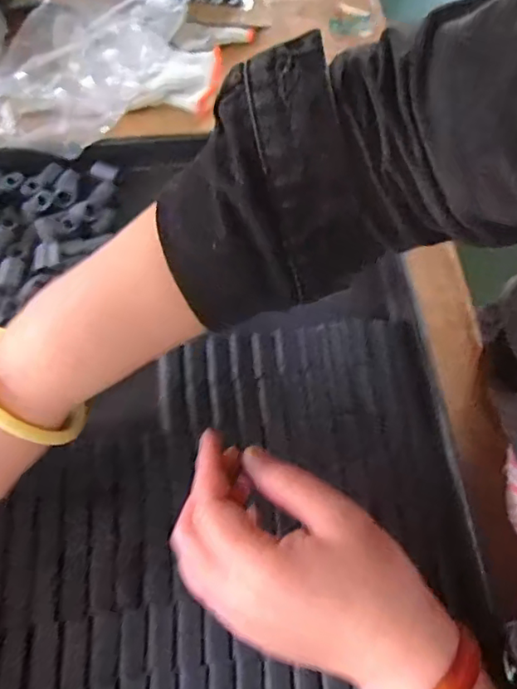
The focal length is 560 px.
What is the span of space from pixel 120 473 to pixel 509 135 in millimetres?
282

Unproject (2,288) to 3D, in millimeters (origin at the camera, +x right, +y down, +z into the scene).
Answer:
(-169, -38, 391)

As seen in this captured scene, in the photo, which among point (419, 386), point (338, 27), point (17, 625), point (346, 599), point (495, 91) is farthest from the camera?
point (338, 27)

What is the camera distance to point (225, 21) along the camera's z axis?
0.51 metres

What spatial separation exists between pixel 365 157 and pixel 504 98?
0.207 feet

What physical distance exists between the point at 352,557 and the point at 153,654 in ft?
0.46

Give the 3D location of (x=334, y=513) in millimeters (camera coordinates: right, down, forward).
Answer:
(36, 77, 256)

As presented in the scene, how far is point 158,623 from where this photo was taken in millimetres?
320

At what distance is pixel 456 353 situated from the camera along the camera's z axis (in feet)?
1.30

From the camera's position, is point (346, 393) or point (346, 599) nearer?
point (346, 599)

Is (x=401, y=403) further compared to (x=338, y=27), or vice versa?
(x=338, y=27)

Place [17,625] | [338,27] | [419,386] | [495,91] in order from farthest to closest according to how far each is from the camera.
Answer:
[338,27] → [419,386] → [17,625] → [495,91]

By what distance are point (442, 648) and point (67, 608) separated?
20.1 cm

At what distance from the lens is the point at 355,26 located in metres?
0.54

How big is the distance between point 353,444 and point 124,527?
145mm

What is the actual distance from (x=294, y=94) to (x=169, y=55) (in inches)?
11.58

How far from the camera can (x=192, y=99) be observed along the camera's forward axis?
1.551 feet

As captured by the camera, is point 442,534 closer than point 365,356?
Yes

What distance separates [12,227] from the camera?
1.361 ft

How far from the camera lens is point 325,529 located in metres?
0.25

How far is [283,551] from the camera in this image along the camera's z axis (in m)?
0.24

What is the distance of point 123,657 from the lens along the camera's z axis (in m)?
0.31

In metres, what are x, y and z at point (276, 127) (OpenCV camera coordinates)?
(0.009, -0.095, 0.242)
